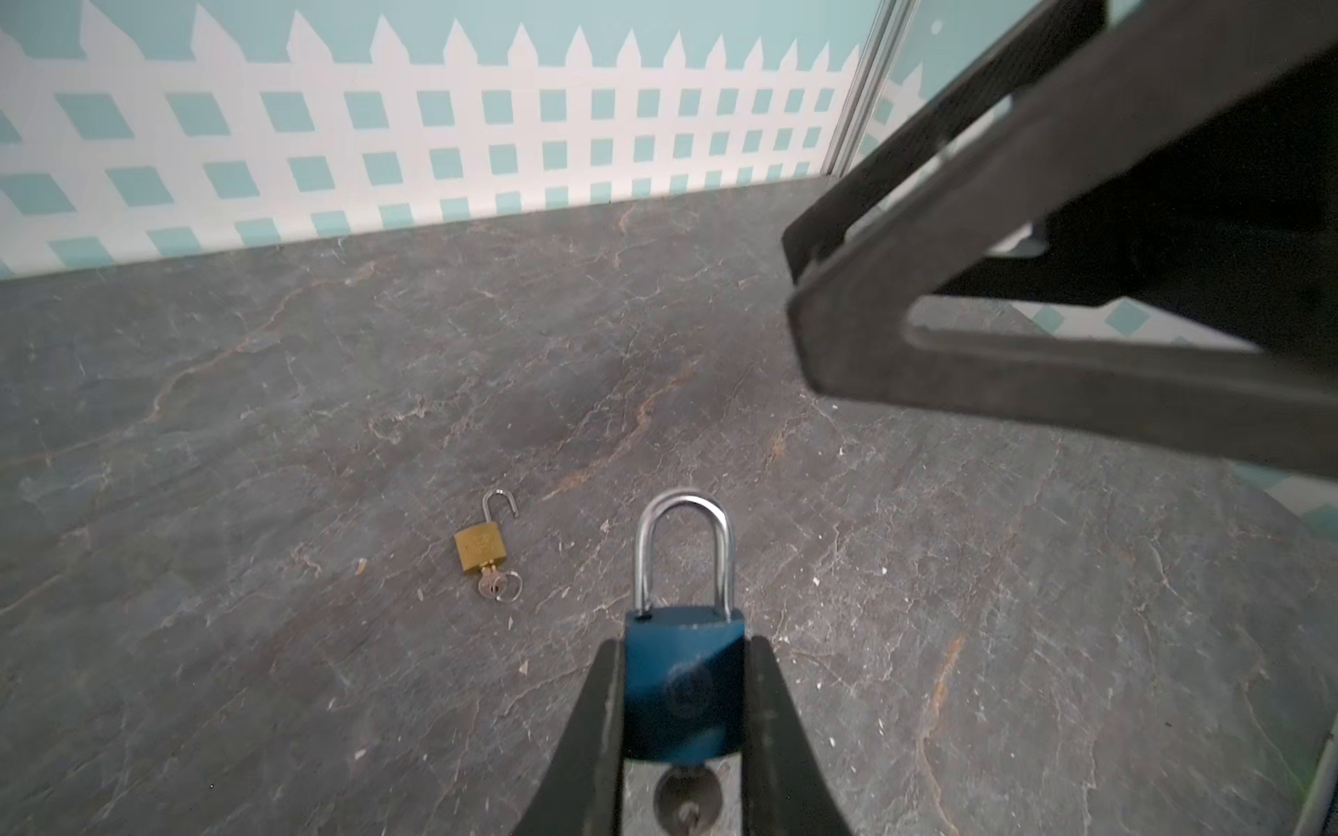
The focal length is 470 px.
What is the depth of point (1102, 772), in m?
0.266
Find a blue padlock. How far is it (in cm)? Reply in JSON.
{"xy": [683, 695], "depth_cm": 8.9}
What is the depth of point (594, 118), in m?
0.552
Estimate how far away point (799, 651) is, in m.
0.282
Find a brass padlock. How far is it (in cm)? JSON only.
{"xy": [479, 544], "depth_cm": 28.0}
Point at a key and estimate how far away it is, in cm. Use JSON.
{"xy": [688, 796], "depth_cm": 8.8}
